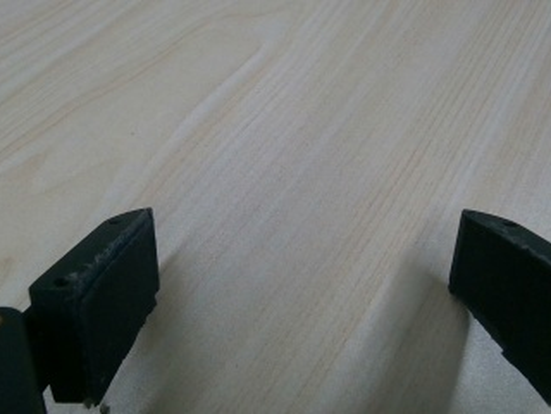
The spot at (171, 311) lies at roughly 0.100 meters from the camera.
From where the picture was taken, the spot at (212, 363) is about 0.094 meters away.
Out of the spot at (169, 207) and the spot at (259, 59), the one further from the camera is the spot at (259, 59).
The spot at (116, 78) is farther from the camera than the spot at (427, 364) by 0.044 meters.
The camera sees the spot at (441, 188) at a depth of 0.120 meters.
